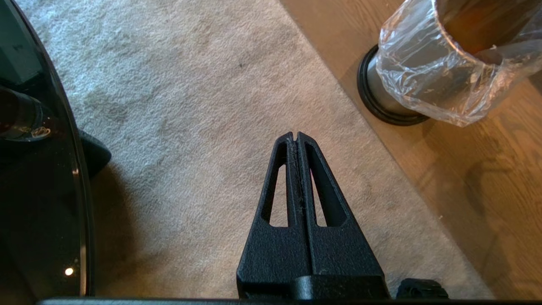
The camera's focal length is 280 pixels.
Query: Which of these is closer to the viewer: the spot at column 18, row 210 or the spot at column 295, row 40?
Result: The spot at column 18, row 210.
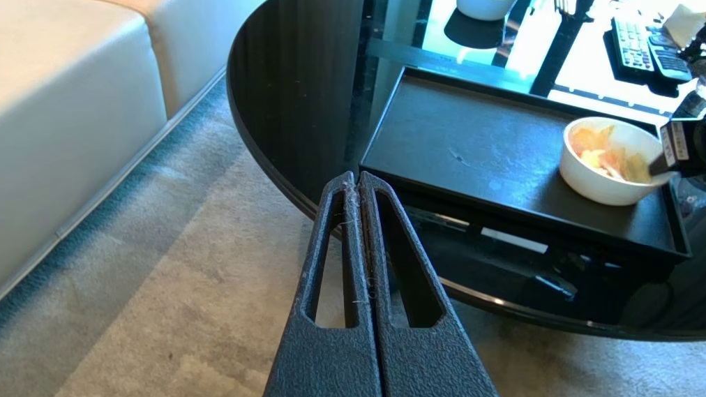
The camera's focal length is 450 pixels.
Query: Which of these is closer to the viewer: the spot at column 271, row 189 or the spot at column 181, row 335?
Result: The spot at column 181, row 335.
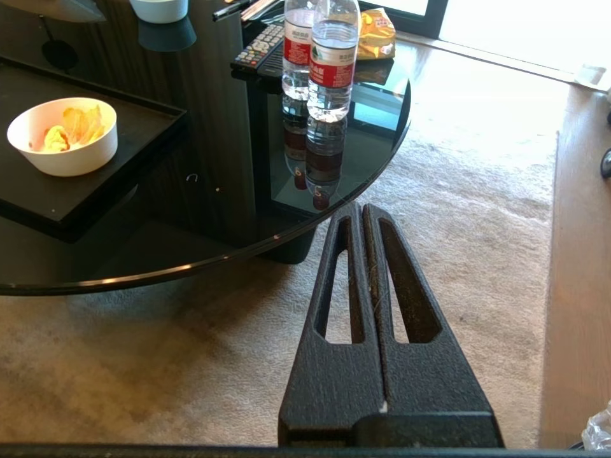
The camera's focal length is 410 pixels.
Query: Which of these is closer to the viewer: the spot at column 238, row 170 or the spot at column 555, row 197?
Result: The spot at column 238, row 170.
